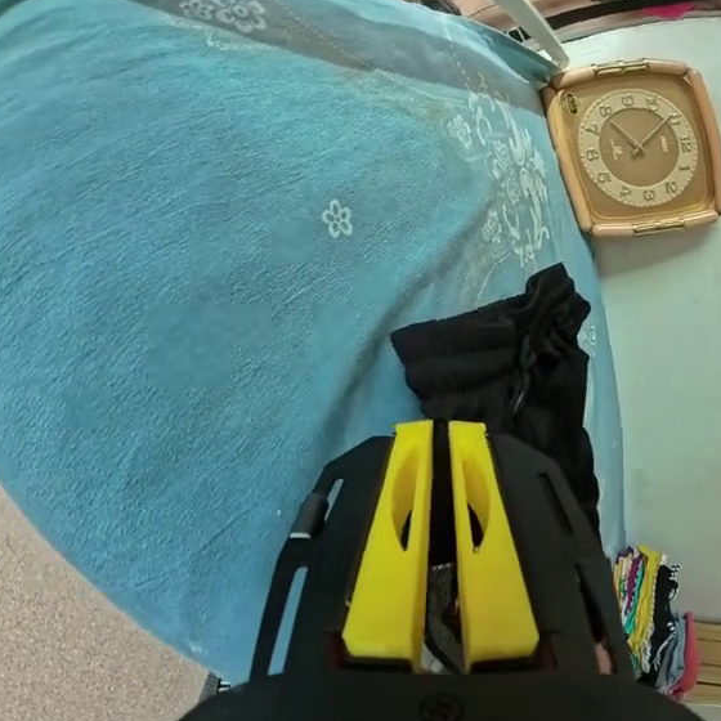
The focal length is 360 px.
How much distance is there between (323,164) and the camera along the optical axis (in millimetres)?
224

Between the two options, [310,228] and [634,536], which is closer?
[310,228]

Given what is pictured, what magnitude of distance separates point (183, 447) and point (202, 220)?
10.4 cm

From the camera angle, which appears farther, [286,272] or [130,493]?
[286,272]

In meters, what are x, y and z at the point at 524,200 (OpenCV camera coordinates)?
(0.238, -0.261, 0.505)

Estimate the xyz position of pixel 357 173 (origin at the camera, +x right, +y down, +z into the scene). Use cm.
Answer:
(-0.7, -13.2, 24.5)

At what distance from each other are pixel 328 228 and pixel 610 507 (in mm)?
1126

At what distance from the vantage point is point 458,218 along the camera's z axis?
0.340 meters

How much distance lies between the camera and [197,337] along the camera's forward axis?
161mm

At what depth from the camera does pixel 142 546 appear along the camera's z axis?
130 mm

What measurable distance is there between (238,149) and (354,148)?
95 millimetres

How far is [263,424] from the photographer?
0.177 metres

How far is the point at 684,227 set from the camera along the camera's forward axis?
608 mm

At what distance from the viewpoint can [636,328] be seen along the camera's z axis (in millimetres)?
851

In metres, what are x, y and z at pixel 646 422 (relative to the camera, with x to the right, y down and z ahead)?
(0.936, 0.168, 0.928)

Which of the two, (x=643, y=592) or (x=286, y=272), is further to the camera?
(x=643, y=592)

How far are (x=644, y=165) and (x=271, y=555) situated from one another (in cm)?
101.6

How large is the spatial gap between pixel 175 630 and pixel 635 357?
1194 mm

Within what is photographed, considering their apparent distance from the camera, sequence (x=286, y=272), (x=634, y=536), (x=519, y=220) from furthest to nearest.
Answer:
(x=634, y=536), (x=519, y=220), (x=286, y=272)

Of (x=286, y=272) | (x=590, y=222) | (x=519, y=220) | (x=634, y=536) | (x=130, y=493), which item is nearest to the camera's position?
(x=130, y=493)

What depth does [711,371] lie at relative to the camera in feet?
2.380

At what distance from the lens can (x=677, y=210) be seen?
0.620 metres

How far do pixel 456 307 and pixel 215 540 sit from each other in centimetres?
26.9
